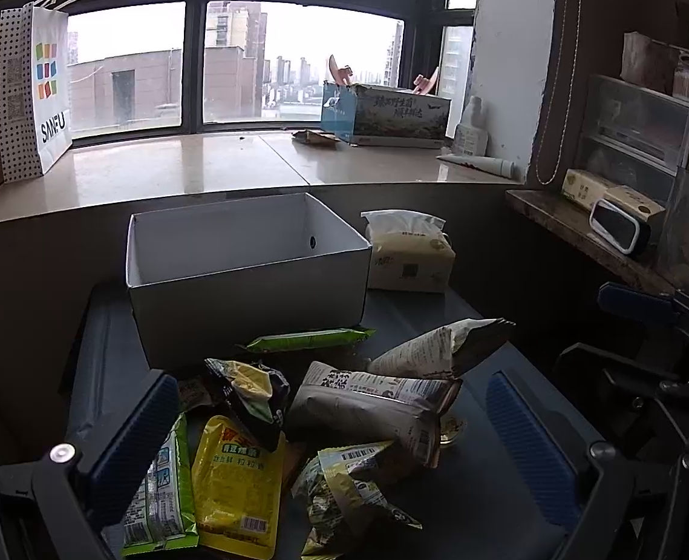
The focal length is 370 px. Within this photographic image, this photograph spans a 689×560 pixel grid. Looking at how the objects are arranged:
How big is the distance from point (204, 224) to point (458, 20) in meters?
0.990

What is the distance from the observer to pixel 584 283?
118.1cm

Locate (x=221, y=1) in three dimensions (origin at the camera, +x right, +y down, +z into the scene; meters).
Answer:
(-0.349, -0.793, 0.801)

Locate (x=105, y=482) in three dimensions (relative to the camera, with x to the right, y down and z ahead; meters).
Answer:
(-0.054, 0.047, 0.063)

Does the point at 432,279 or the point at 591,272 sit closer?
the point at 432,279

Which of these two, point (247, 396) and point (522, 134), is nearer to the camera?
point (247, 396)

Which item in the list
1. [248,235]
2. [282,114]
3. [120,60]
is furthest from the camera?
[282,114]

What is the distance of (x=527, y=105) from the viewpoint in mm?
750

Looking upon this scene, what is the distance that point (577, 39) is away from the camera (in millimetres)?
612

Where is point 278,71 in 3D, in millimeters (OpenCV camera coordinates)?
(-199, -632, 994)

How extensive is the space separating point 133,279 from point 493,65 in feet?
3.138

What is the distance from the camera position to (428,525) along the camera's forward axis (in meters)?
0.275

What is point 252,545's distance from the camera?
0.754ft

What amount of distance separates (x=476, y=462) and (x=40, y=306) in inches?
27.62

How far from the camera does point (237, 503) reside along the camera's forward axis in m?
0.252

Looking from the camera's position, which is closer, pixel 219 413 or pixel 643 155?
pixel 219 413

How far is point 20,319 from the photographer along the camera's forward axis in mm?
483

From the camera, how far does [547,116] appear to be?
28.51 inches

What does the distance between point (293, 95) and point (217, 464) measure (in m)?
1.071

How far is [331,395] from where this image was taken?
1.023 feet

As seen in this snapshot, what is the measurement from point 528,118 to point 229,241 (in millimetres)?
733

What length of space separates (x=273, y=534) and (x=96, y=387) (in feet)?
0.879

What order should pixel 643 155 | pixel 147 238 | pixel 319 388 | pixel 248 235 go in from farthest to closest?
pixel 643 155 → pixel 248 235 → pixel 147 238 → pixel 319 388
